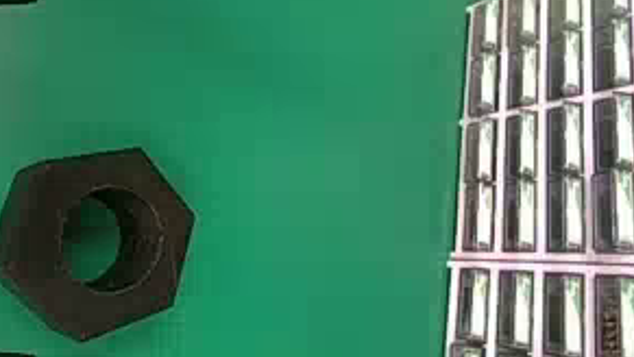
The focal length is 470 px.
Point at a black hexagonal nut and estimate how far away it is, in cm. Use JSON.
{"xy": [86, 310], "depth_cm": 21.8}
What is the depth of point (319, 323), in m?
0.39
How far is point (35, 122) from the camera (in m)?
0.26
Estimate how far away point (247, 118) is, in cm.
35.5
